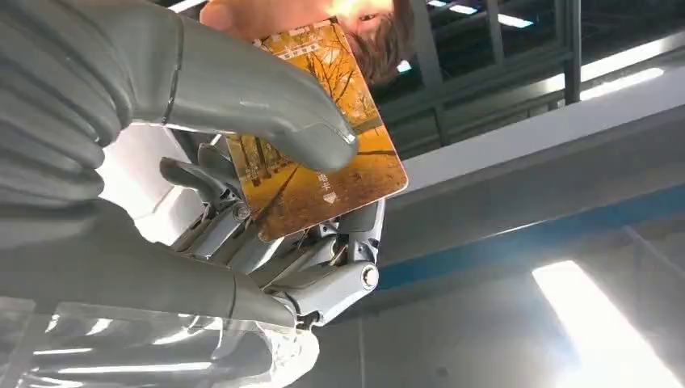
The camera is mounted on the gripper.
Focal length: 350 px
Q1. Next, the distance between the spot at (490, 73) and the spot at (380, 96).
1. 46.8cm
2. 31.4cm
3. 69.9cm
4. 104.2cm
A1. 4

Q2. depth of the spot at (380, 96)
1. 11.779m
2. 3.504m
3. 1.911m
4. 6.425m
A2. 2

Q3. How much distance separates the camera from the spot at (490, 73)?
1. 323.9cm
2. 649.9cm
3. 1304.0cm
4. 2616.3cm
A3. 1

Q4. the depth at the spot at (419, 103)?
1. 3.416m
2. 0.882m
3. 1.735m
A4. 1

